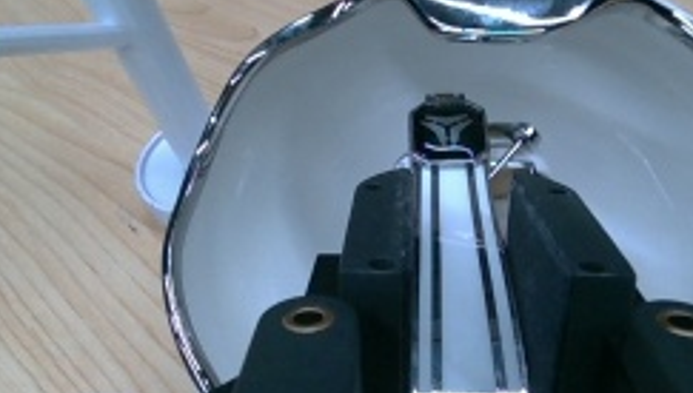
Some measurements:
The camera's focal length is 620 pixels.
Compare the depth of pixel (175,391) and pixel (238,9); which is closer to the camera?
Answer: Pixel (175,391), I think.
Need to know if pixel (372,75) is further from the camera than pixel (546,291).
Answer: yes
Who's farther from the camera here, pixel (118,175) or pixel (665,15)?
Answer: It would be pixel (118,175).
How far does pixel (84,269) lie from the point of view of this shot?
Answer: Approximately 25.5 centimetres.
